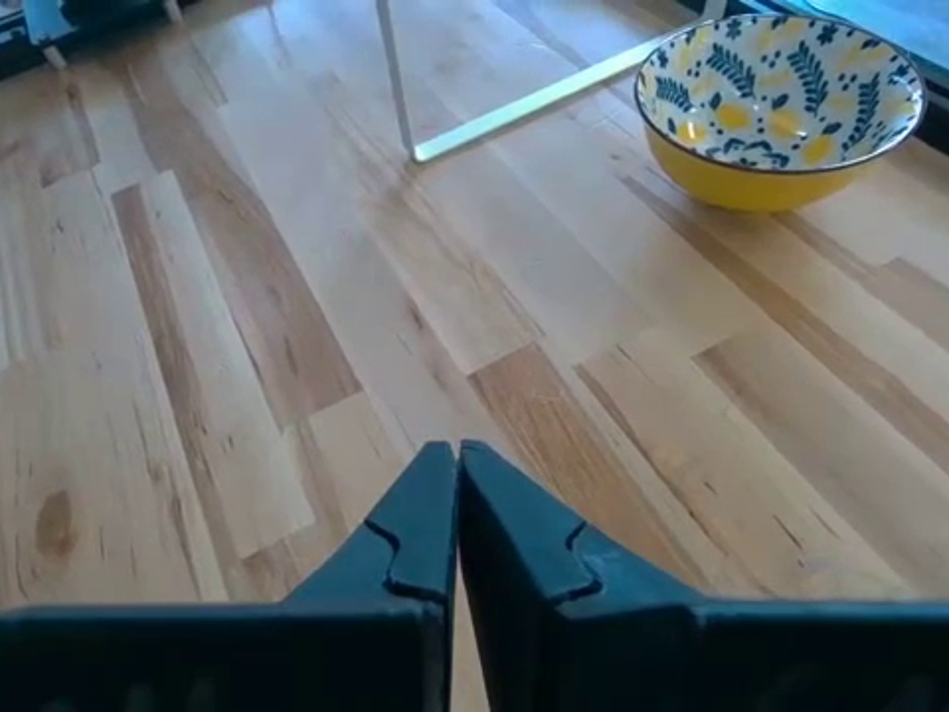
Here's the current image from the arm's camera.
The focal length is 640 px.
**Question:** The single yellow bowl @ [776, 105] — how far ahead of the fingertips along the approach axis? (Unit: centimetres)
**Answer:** about 27 cm

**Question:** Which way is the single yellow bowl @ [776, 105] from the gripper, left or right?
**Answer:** right

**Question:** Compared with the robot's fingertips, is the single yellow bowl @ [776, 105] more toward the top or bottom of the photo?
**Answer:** top

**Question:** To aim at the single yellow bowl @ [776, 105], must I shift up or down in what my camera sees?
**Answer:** up

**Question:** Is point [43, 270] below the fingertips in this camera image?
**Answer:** no

